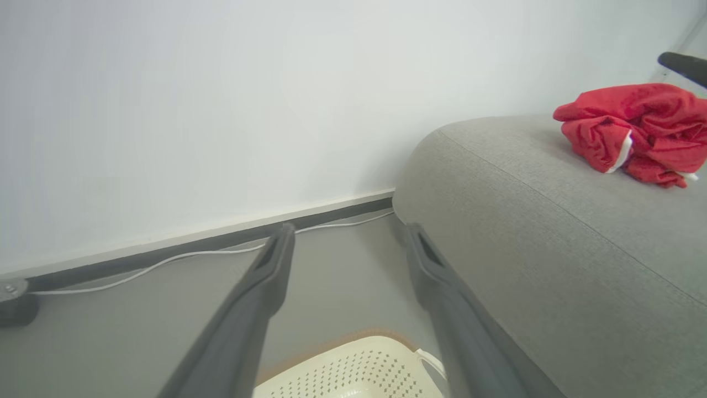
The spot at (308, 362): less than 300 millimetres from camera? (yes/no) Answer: No
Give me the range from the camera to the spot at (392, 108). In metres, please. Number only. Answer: 0.670
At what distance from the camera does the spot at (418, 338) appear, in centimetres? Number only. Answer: 56.8
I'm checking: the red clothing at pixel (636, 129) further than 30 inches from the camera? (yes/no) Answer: No
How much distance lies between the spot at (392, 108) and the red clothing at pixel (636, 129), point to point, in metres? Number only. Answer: 0.456
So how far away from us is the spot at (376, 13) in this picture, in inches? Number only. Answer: 19.8
